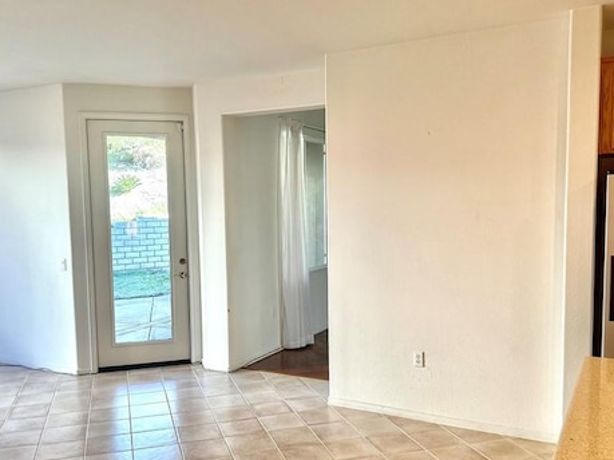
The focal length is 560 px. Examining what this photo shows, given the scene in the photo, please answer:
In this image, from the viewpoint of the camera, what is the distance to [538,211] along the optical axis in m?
3.45

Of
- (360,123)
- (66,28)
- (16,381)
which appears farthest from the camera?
(16,381)

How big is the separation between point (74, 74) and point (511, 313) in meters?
3.75

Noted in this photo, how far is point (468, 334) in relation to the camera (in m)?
3.67

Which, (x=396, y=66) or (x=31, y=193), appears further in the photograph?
(x=31, y=193)

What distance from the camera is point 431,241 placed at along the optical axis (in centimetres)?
375

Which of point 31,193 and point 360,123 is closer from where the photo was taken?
point 360,123

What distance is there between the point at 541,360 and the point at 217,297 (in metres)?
2.75

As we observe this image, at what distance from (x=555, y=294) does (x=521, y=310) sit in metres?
0.23

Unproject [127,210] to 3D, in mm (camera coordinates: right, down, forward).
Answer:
(-1645, -175, 5069)

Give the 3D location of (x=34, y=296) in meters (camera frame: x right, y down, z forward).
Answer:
(-2.57, 0.63, 5.14)

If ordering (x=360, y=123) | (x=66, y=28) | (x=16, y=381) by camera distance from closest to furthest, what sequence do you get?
(x=66, y=28) < (x=360, y=123) < (x=16, y=381)

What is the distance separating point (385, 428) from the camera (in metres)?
3.71

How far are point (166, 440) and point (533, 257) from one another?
2603 millimetres

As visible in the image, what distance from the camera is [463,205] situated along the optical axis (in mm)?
3645

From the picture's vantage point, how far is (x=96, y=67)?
428cm

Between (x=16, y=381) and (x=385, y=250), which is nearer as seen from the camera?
(x=385, y=250)

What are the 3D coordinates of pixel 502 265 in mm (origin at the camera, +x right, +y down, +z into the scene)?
(1233, 228, 3557)

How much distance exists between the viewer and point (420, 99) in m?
3.74

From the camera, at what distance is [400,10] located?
313cm

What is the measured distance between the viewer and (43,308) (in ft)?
16.7

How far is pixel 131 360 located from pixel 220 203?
5.63 ft

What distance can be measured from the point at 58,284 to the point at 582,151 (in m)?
4.31
